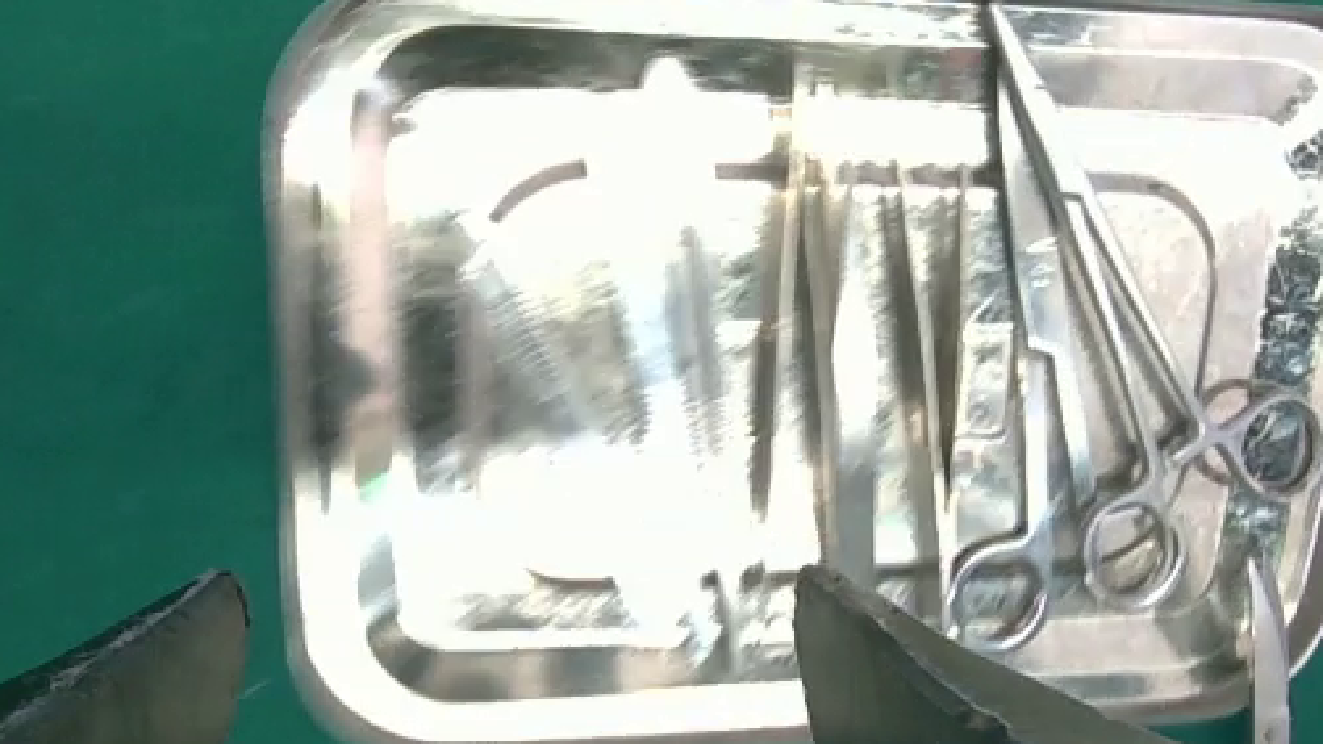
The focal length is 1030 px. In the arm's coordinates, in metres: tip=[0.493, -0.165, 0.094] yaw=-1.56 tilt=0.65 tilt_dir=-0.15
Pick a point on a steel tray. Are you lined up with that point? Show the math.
Steel tray: at (474, 516)
Where the gripper would land if it went straight down: (494, 458)
Error right in the image ≈ -0.004 m
Error up in the image ≈ -0.013 m
Image right, in the arm's axes = (cos(yaw), sin(yaw)) = (cos(-1.56), sin(-1.56)) = (0.011, -1.000)
Image up, in the arm's axes = (-sin(yaw), cos(yaw)) = (1.000, 0.011)
Move = error right · image right + error up · image up = -0.004 · (0.011, -1.000) + (-0.013) · (1.000, 0.011) = (-0.013, 0.004) m
Goal = tip + move = (0.493, -0.165) + (-0.013, 0.004) = (0.480, -0.161) m
Length of the move = √((-0.013)² + 0.004²) = 0.014 m
Lined up (within 0.02 m)? 0.014 < 0.02, so yes
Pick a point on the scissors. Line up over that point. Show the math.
Scissors: at (1282, 411)
Where the gripper would land if it went straight down: (494, 458)
Error right in the image ≈ 0.189 m
Error up in the image ≈ 0.006 m
Image right, in the arm's axes = (cos(yaw), sin(yaw)) = (cos(-1.56), sin(-1.56)) = (0.011, -1.000)
Image up, in the arm's axes = (-sin(yaw), cos(yaw)) = (1.000, 0.011)
Move = error right · image right + error up · image up = 0.189 · (0.011, -1.000) + 0.006 · (1.000, 0.011) = (0.008, -0.189) m
Goal = tip + move = (0.493, -0.165) + (0.008, -0.189) = (0.501, -0.354) m
Length of the move = √(0.008² + (-0.189)²) = 0.189 m
Lined up already (within 0.02 m)? 0.189 ≥ 0.02, so no
